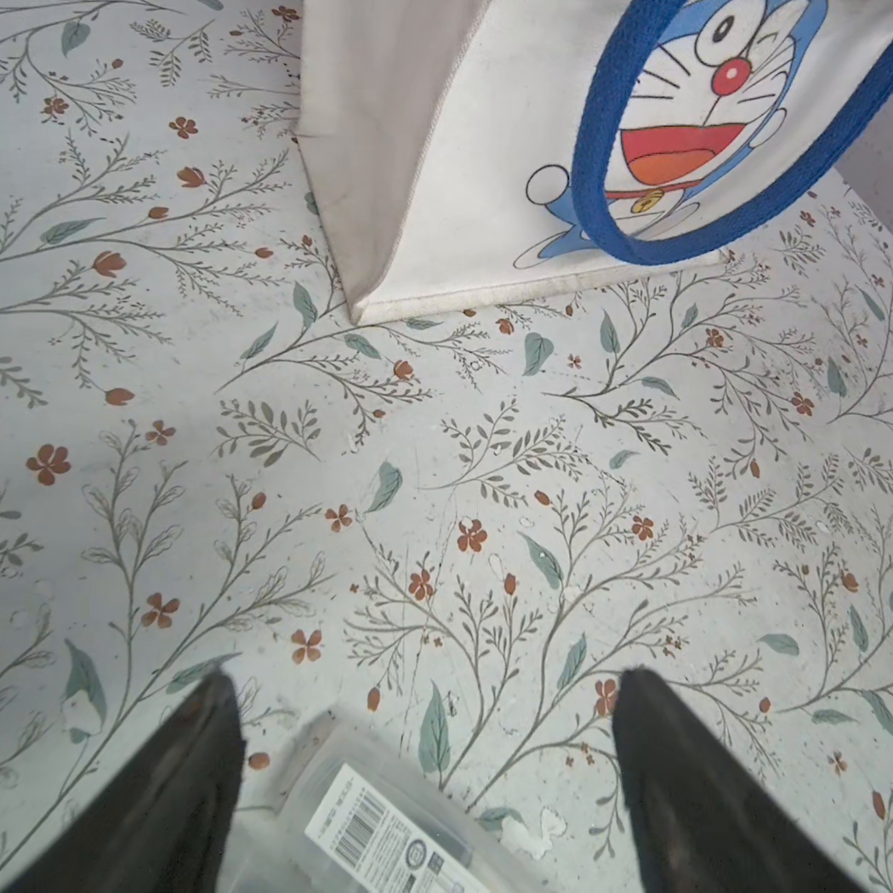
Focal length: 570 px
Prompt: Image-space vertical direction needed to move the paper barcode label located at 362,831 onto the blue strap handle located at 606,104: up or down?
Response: Up.

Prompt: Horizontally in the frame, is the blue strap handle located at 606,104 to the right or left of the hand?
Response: Right.

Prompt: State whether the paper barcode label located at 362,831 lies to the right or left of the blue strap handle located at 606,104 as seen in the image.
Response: Left.

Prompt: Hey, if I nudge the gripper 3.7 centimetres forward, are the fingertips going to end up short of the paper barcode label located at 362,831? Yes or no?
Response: Yes.

